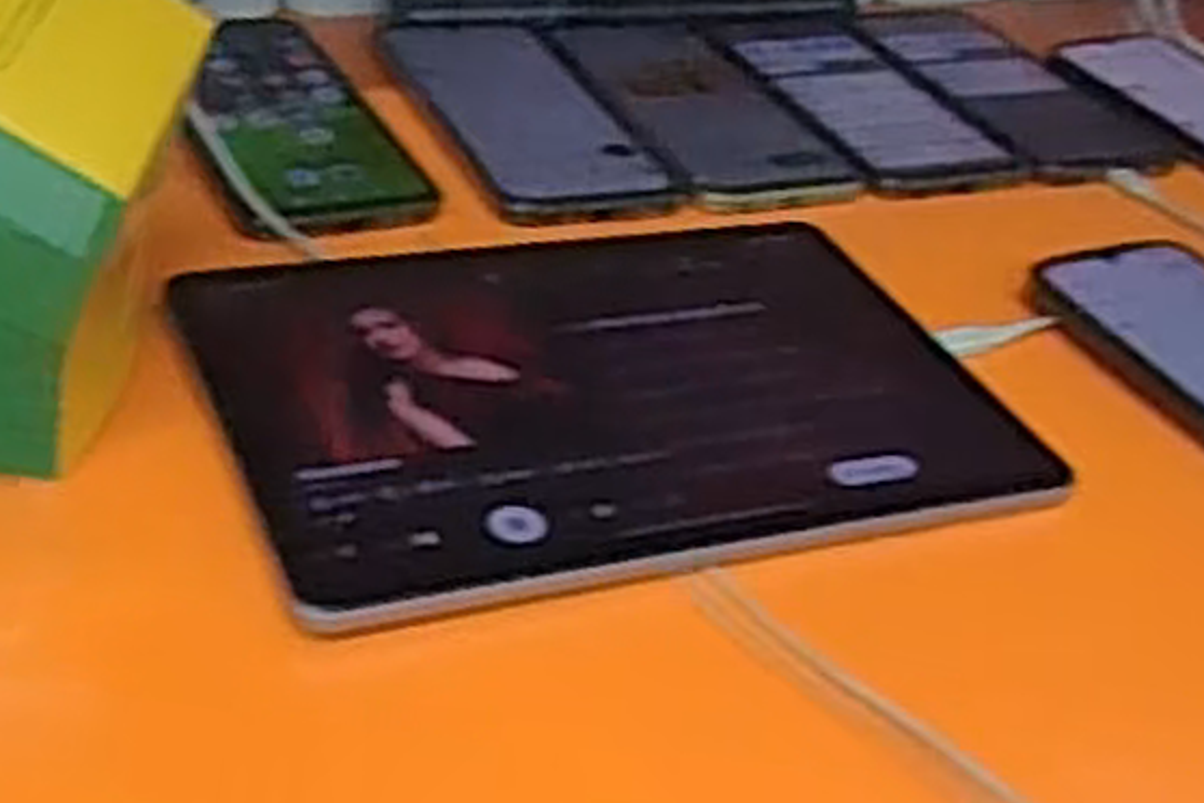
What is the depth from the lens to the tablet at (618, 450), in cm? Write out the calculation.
Opposite edges: (281, 586), (1051, 449)
Actual span parallel to the image plane ≈ 24.6 cm
Span in the image = √((1051 - 281)² + (586 - 449)²) = 782 px
Focal length ≈ 1670 px
Depth = focal length × actual span / span in the image = 1670 × 24.6 / 782 = 52.5 cm
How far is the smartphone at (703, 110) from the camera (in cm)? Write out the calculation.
Opposite edges: (553, 30), (857, 187)
Actual span parallel to the image plane ≈ 14.9 cm
Span in the image = √((857 - 553)² + (187 - 30)²) = 342 px
Depth = focal length × actual span / span in the image = 1670 × 14.9 / 342 = 72.8 cm
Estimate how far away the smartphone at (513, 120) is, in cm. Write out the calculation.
Opposite edges: (384, 34), (674, 199)
Actual span parallel to the image plane ≈ 13.9 cm
Span in the image = √((674 - 384)² + (199 - 34)²) = 334 px
Depth = focal length × actual span / span in the image = 1670 × 13.9 / 334 = 69.5 cm
